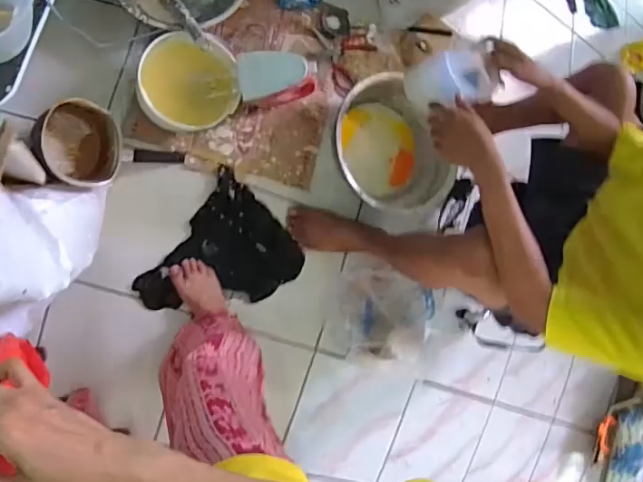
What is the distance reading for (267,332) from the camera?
46.79 inches

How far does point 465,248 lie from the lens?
0.892 metres

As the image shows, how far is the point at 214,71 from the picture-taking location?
107.8cm

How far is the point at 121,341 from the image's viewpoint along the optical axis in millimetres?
1105

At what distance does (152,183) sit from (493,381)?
3.419 feet

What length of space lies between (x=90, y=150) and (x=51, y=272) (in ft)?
1.035

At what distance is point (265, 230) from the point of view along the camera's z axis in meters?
1.207

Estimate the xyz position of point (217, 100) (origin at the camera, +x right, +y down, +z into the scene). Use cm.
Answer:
(-20.0, -29.0, 110.0)

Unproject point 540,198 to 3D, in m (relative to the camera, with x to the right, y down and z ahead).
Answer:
(0.477, -0.106, 1.140)

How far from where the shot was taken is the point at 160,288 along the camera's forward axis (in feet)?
3.688

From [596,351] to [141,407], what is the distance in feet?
2.931

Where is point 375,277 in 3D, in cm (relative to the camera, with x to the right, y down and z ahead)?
(12.0, 7.9, 124.7)

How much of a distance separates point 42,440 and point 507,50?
0.938 m

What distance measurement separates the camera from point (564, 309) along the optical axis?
2.785 ft

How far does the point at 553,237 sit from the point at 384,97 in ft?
1.636

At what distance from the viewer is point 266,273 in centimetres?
120.0

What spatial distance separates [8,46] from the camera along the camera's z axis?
0.741 m

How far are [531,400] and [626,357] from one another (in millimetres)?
864
